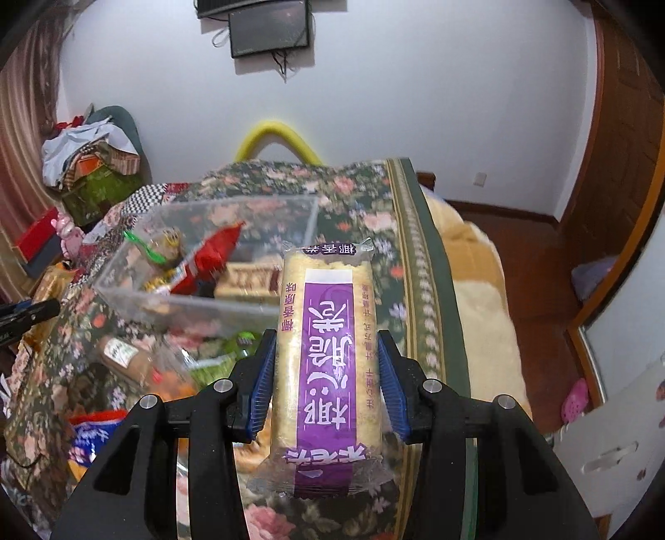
**Estimate depth: the point at (x=353, y=67). Report lengths in inches. Round it.**
38 inches

**Estimate depth: the point at (x=433, y=96). Report lengths in inches. Round it.**
41 inches

**what is distance of the point at (x=485, y=343) to the camera
Report lengths in inches. Round it.**
9 inches

**Along the viewing direction, how far away is the point at (x=400, y=68) in inches? Round it.**
37 inches

**So how far away from us is the point at (x=388, y=219) in this picture in inches? Round it.**
15 inches

**camera to the point at (x=296, y=470) distance pls
Report lengths in inches. Round it.**
3 inches

**Quick one: depth of the point at (x=226, y=393) in inches? Round it.**
3 inches

